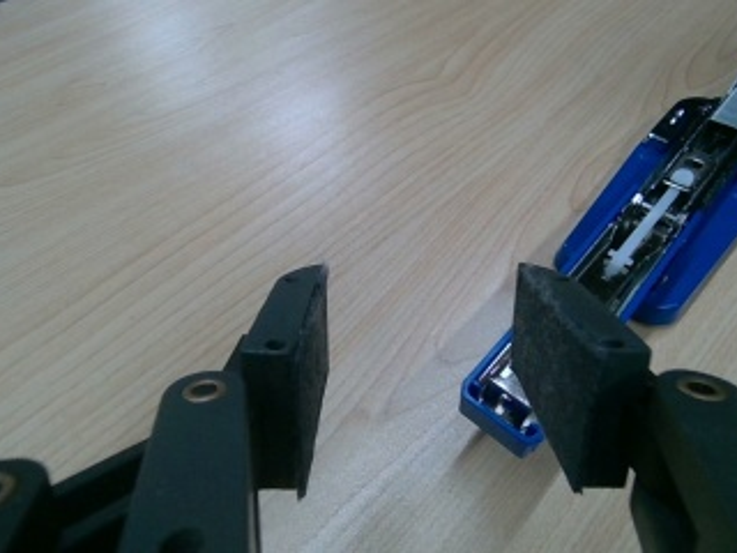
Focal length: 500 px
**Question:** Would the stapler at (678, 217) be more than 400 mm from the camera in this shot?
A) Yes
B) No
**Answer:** B

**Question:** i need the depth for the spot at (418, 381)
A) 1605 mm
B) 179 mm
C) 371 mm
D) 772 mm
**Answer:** B

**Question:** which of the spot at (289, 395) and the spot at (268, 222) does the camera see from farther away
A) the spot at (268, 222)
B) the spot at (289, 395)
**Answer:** A

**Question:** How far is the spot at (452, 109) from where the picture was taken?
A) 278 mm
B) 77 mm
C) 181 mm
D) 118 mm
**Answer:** A

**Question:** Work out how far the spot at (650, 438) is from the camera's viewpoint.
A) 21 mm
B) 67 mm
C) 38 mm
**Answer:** B

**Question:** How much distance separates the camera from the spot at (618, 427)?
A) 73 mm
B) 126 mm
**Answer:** A

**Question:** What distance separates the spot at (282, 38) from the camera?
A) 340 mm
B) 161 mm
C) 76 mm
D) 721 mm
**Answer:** A

